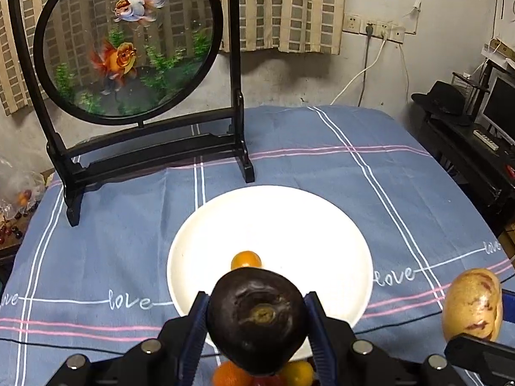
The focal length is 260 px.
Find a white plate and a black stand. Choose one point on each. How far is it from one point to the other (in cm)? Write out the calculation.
White plate: at (301, 238), depth ≈ 36.2 cm
Black stand: at (77, 178), depth ≈ 41.2 cm
Difference in the image plane ≈ 42.3 cm
Depth difference = 41.2 - 36.2 = 5.0 cm
Total distance = √(difference in the image plane² + depth difference²) = √(42.3² + 5.0²) = 42.6 cm
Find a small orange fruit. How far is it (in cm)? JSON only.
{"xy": [233, 383], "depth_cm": 21.7}
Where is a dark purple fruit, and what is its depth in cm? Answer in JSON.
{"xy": [256, 314], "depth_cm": 10.1}
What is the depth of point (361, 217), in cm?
38.9
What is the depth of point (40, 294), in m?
0.291
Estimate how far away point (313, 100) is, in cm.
107.7
